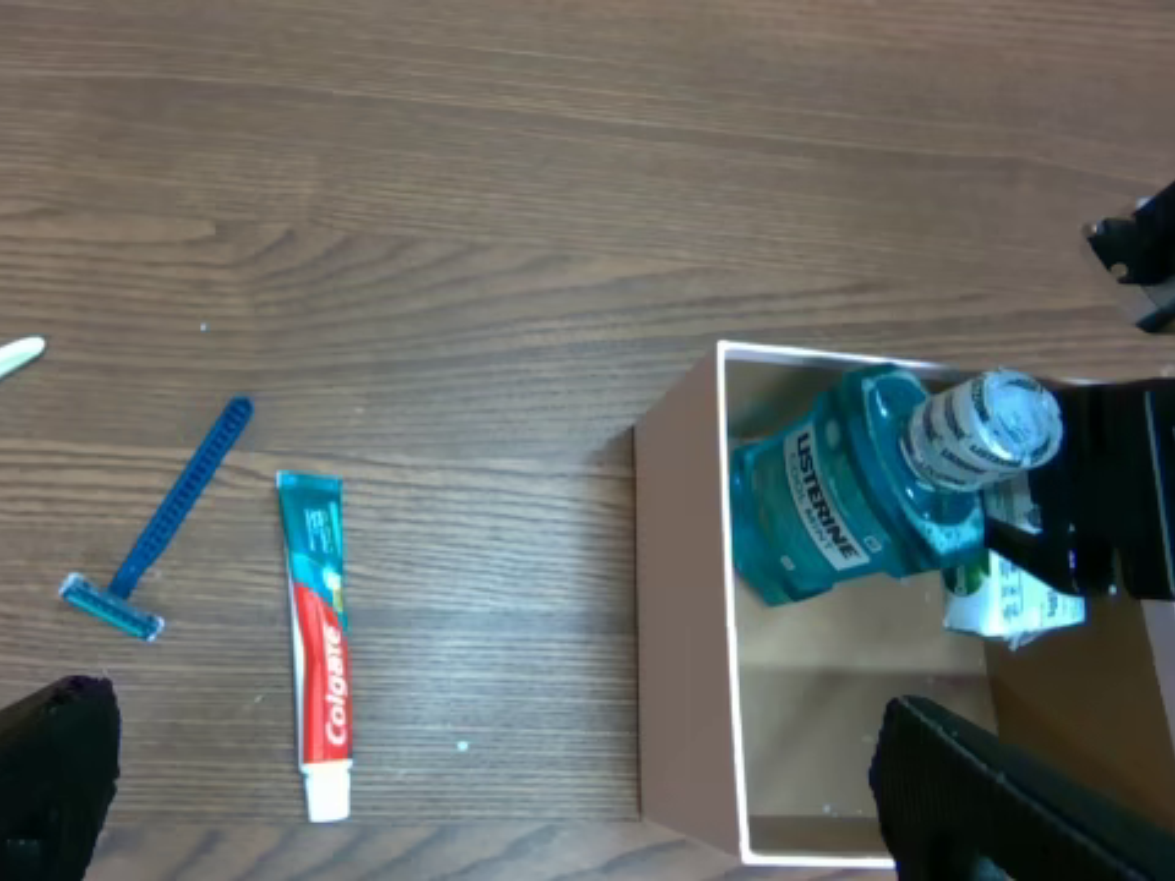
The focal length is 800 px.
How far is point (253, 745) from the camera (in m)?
0.33
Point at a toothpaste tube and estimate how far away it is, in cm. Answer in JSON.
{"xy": [307, 490], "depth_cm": 35.6}
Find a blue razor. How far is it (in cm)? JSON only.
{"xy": [106, 603], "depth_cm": 33.5}
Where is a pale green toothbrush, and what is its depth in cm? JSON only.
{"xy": [3, 363], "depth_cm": 36.2}
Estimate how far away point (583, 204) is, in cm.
44.3
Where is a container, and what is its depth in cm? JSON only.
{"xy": [769, 686], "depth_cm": 37.4}
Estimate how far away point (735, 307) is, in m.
0.44
